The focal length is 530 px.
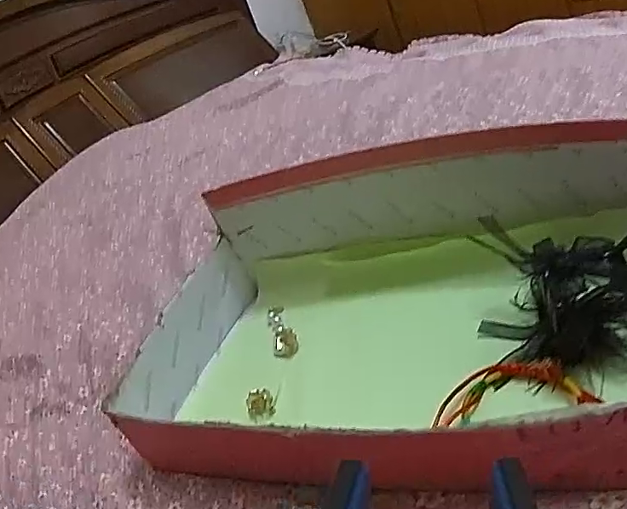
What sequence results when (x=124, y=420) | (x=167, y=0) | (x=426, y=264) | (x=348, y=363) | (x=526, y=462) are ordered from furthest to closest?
1. (x=167, y=0)
2. (x=426, y=264)
3. (x=348, y=363)
4. (x=124, y=420)
5. (x=526, y=462)

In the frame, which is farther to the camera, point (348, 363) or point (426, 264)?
point (426, 264)

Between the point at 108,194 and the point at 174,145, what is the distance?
13.7cm

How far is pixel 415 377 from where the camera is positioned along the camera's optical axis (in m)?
0.25

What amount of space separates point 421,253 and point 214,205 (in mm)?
144

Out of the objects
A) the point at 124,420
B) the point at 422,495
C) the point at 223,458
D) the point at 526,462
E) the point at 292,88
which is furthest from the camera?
the point at 292,88

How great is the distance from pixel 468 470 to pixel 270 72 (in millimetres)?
1233

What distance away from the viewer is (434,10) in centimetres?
204.2

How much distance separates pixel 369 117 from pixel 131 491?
464 millimetres

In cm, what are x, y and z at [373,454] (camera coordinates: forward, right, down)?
(17.7, 2.0, 7.1)

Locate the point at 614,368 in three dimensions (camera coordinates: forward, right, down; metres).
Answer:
(0.195, 0.129, 0.047)

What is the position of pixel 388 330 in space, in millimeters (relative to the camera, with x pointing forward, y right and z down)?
(286, 42, 42)

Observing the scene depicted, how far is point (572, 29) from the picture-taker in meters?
0.93

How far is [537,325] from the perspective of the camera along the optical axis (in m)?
0.24

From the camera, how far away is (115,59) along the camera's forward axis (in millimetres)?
1335

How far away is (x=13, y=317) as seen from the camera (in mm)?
559

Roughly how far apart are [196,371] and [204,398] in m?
0.02

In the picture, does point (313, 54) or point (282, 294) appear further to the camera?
point (313, 54)

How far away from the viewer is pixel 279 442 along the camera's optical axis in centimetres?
19.3

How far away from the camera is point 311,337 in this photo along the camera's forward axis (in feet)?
1.02

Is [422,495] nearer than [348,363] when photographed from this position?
Yes

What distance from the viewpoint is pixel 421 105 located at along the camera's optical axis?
55.9cm

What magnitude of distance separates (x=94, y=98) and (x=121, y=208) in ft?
2.33
